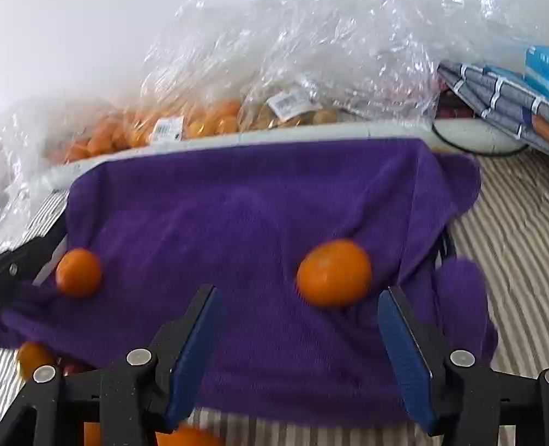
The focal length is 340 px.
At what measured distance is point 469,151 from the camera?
0.827ft

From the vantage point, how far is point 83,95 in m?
0.462

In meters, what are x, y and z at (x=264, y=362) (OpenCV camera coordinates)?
(-0.006, 0.076, 0.174)

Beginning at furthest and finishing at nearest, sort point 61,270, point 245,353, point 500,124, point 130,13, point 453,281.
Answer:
point 130,13, point 500,124, point 61,270, point 245,353, point 453,281

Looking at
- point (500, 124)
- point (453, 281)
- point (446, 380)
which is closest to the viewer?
point (446, 380)

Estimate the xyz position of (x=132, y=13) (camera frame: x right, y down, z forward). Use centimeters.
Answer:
(-20.5, -28.9, 37.5)

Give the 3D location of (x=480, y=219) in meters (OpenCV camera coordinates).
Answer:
(0.155, -0.001, 0.221)

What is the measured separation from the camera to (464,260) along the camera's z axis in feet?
0.511

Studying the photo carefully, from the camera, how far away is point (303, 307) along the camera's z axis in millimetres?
189

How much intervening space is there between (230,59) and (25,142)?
0.276 m

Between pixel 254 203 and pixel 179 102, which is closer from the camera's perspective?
pixel 254 203

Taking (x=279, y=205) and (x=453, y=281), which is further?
(x=279, y=205)

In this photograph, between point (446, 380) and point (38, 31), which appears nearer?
point (446, 380)

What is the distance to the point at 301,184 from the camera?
27.9cm

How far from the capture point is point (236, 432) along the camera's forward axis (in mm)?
150

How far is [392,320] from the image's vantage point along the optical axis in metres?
0.097

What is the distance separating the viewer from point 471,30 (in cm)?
32.5

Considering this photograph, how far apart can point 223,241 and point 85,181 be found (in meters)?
0.185

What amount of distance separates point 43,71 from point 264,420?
1.981 ft

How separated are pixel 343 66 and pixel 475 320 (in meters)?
0.275

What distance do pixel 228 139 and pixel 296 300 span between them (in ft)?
0.629

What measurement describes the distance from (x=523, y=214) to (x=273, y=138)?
230 millimetres

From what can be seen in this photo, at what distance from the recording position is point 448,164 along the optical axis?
240 mm
